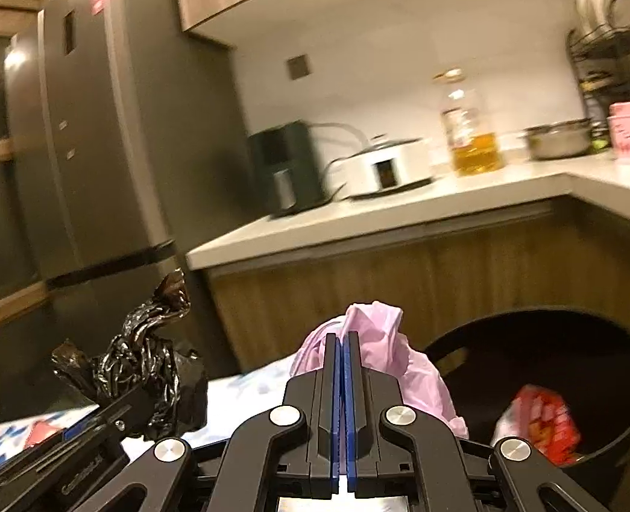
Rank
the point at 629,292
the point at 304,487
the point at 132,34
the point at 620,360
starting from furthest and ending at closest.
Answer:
the point at 132,34, the point at 629,292, the point at 620,360, the point at 304,487

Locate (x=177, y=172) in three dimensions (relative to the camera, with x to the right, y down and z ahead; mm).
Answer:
(-400, -240, 992)

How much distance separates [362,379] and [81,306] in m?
1.26

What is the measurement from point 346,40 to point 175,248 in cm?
96.8

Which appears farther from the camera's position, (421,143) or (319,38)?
(319,38)

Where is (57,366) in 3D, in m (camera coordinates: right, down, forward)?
(-0.154, 0.065, 0.172)

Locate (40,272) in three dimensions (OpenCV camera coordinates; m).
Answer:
(-1.077, 0.067, 1.136)

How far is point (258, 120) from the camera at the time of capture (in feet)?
4.60

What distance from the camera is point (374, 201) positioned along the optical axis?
3.084 feet

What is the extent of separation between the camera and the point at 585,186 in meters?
0.54

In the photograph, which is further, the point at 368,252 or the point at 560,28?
the point at 560,28

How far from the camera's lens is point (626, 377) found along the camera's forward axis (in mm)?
229

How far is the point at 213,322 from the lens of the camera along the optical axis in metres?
1.02

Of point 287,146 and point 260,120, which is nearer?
point 287,146

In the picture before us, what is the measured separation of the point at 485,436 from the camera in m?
0.36

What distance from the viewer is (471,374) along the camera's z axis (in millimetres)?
364

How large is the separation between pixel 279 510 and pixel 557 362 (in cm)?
31.9

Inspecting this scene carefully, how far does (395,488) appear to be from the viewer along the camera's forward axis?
0.220 ft

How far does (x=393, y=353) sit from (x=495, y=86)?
4.295 ft

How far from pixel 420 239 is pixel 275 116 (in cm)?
87.0

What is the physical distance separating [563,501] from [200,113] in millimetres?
1273

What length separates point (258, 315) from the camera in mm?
989

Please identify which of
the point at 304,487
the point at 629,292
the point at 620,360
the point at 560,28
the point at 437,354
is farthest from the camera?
the point at 560,28
